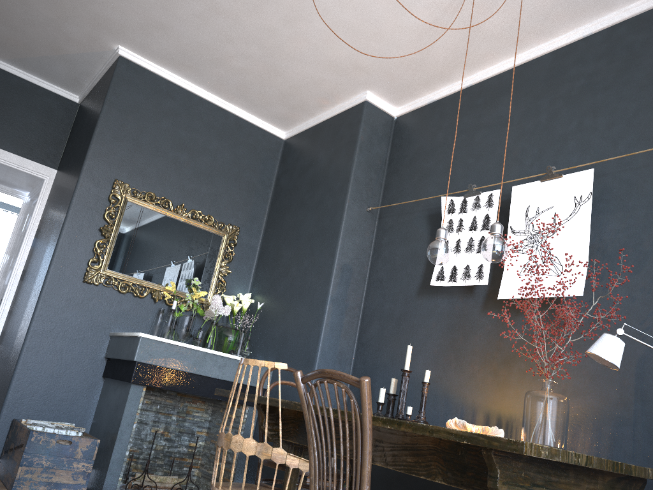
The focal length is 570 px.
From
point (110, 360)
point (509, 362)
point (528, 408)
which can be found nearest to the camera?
point (528, 408)

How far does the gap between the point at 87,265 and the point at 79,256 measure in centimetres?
8

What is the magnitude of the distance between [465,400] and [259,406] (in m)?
1.16

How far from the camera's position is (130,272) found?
4.05m

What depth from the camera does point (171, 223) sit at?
168 inches

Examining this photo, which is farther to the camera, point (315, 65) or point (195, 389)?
point (315, 65)

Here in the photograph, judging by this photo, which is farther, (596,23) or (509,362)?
(596,23)

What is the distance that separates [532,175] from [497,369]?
1081mm

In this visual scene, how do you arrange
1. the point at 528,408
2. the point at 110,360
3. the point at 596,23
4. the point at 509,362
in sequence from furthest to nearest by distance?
the point at 110,360, the point at 596,23, the point at 509,362, the point at 528,408

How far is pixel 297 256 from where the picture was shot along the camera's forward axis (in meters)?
4.23

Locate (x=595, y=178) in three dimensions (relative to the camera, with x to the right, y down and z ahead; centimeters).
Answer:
(134, -38, 281)

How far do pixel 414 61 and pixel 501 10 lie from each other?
0.70 metres

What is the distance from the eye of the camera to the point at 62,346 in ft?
12.3

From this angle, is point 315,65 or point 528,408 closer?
point 528,408

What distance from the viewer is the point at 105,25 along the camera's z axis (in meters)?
3.97

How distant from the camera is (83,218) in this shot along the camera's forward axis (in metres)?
3.92

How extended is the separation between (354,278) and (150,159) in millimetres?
1792

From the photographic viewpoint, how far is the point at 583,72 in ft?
10.1

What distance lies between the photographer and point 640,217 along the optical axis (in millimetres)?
2569

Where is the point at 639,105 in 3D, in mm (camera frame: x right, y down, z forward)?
(1521, -721, 2749)

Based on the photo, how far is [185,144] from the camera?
175 inches

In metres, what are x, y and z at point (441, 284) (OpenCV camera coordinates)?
(0.66, 0.18, 3.26)

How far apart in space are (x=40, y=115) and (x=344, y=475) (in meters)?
4.04
